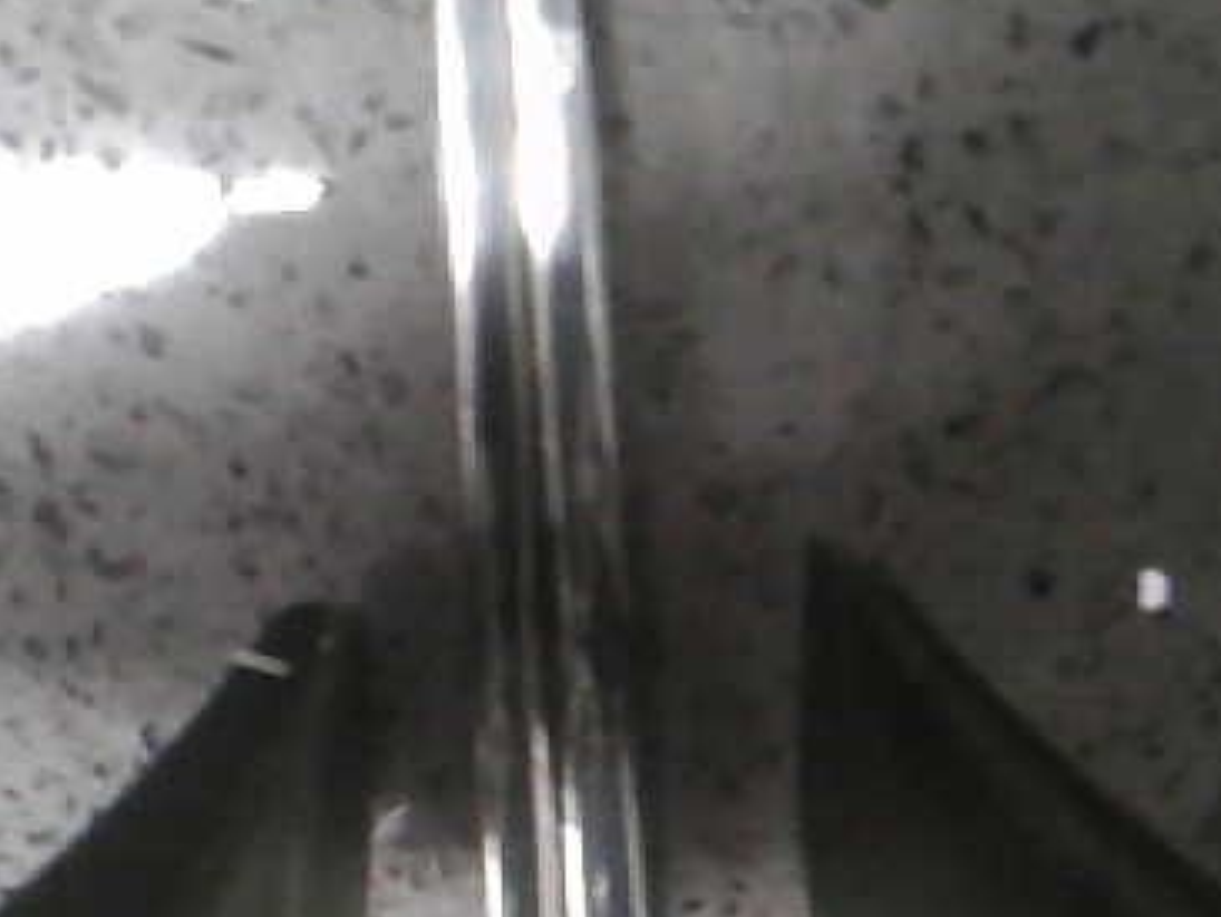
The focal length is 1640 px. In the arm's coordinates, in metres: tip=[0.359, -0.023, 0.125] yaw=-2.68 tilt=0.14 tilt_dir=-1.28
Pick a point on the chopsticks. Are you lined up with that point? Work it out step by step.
Chopsticks: pixel (530, 343)
Where the gripper would land: (602, 657)
Error right in the picture ≈ -0.005 m
Error up in the picture ≈ 0.026 m
Picture right, in the arm's axes = (cos(yaw), sin(yaw)) = (cos(-2.68), sin(-2.68)) = (-0.895, -0.445)
Picture up, in the arm's axes = (-sin(yaw), cos(yaw)) = (0.445, -0.895)
Move = error right * picture right + error up * picture up = -0.005 * (-0.895, -0.445) + 0.026 * (0.445, -0.895) = (0.016, -0.021) m
Goal = tip + move = (0.359, -0.023) + (0.016, -0.021) = (0.375, -0.044) m
Length of the move = sqrt(0.016^2 + (-0.021)^2) = 0.026 m
Lined up (within 0.02 m)? 0.026 >= 0.02, so no
